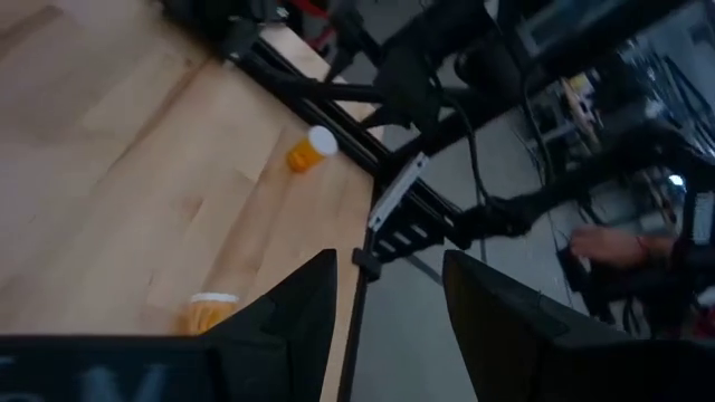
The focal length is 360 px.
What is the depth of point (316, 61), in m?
0.699
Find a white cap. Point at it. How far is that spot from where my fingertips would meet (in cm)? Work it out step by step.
Where the fingertips would meet: pixel (393, 267), depth: about 11.0 cm
White cap: pixel (321, 139), depth: about 51.1 cm
Forward = object depth - fingertip depth = 51.1 - 11.0 = 40.1 cm
Right of the fingertips: about -6.5 cm
Down from the fingertips: about -11.1 cm
Distance = sqrt(forward^2 + right^2 + down^2) = sqrt(40.1^2 + (-6.5)^2 + (-11.1)^2) = 42.1 cm
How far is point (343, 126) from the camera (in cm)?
65.3
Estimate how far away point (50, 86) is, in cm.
34.8
